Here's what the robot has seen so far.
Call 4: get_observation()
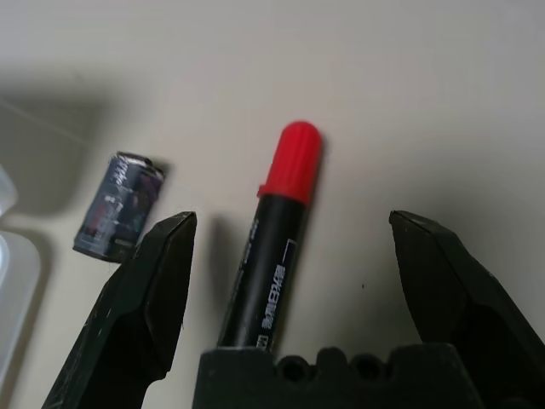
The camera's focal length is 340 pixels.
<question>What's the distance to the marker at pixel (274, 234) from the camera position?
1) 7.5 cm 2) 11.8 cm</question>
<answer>2)</answer>
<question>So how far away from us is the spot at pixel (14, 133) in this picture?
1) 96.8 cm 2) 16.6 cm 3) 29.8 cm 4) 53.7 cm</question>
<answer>2)</answer>
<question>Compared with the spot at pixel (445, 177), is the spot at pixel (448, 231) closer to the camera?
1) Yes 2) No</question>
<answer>1)</answer>
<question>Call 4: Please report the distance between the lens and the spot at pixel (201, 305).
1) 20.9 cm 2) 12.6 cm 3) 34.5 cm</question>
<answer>2)</answer>
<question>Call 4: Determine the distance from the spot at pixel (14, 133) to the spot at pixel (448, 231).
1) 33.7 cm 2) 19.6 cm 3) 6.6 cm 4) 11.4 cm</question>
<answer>2)</answer>
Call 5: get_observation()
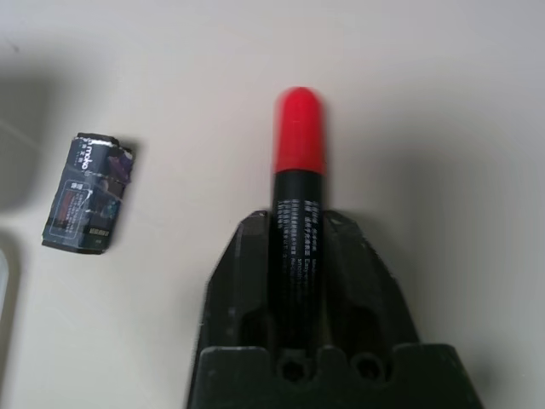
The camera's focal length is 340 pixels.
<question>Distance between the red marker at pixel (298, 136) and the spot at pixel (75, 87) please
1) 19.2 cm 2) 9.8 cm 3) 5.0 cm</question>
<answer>2)</answer>
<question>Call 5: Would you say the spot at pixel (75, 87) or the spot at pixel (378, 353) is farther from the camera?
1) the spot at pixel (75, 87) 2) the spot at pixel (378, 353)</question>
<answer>1)</answer>
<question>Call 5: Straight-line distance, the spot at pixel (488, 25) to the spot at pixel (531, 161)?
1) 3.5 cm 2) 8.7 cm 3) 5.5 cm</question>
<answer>3)</answer>
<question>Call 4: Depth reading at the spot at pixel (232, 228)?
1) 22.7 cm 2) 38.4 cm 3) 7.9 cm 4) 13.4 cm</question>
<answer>4)</answer>
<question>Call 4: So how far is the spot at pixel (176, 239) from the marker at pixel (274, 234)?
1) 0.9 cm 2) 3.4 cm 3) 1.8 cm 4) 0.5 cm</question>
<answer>2)</answer>
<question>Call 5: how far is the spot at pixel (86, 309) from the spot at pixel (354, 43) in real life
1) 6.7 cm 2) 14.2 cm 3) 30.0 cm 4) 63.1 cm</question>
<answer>2)</answer>
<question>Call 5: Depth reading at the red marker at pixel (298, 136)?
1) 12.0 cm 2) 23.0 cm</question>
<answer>1)</answer>
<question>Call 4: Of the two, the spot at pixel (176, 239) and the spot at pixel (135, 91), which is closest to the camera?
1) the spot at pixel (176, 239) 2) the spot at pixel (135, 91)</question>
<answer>1)</answer>
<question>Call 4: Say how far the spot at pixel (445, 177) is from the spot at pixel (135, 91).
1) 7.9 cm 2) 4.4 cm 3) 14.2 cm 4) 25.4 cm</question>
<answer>3)</answer>
